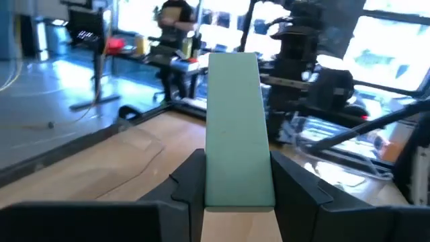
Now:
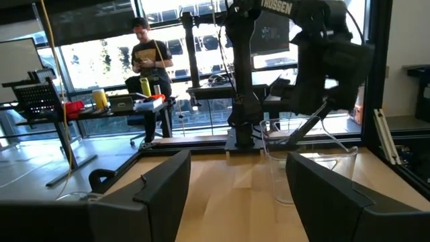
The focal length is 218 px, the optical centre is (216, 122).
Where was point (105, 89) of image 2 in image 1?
[148, 38]
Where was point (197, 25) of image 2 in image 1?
[262, 1]
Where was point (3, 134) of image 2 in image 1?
[46, 47]
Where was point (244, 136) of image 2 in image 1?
[274, 126]
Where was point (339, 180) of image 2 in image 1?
on the gripper
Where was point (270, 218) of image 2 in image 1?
hidden
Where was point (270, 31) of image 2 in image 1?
[334, 32]
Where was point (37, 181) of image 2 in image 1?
[62, 101]
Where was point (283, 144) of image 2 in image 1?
[309, 147]
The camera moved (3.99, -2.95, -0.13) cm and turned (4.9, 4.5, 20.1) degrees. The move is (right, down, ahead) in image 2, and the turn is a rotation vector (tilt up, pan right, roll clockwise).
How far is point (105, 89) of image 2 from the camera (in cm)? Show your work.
In image 1: (148, 38)
Lens distortion: small
Without the rotation = (148, 38) rotated by (-4.9, -4.5, -20.1) degrees = (109, 87)
Disparity in x = 109 - 105 = 4 px, too small to triangulate
Depth by eye ≈ 361.0 cm
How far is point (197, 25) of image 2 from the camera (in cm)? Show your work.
In image 1: (262, 1)
Lens distortion: small
Without the rotation = (262, 1) rotated by (-4.9, -4.5, -20.1) degrees = (204, 20)
Disparity in x = 204 - 197 = 7 px, too small to triangulate
Depth by eye ≈ 119.7 cm
